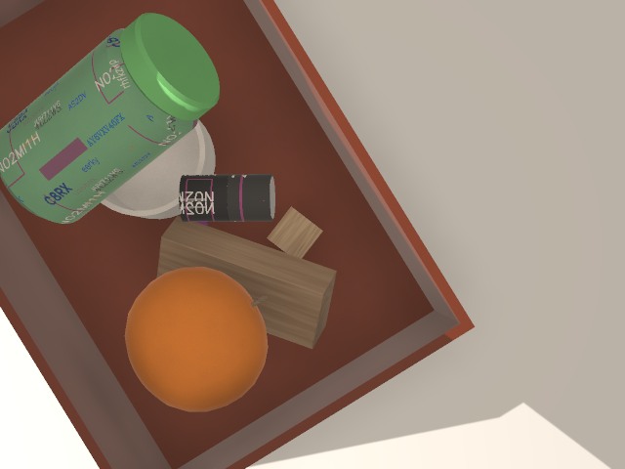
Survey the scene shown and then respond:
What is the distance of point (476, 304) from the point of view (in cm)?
94.4

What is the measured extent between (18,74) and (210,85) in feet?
0.679

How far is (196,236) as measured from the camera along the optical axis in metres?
0.898

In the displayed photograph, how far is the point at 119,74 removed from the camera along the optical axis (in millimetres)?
758

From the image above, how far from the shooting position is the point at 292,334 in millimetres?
899

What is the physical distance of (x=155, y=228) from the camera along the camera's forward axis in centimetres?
94.2

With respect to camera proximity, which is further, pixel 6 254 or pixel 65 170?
pixel 6 254

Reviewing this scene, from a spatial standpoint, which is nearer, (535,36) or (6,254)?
(6,254)

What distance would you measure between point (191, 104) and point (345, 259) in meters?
0.213

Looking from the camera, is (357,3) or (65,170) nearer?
(65,170)

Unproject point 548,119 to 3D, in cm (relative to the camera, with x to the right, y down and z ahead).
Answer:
(14.6, -7.1, 94.6)

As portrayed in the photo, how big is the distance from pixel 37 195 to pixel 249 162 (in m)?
0.182

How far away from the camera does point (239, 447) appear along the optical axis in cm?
83.3

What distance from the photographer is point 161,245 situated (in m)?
0.896

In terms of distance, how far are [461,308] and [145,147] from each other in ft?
0.592

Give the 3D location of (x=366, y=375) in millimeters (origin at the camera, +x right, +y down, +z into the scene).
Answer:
(29, 74, 802)

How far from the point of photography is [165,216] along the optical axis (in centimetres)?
90.9
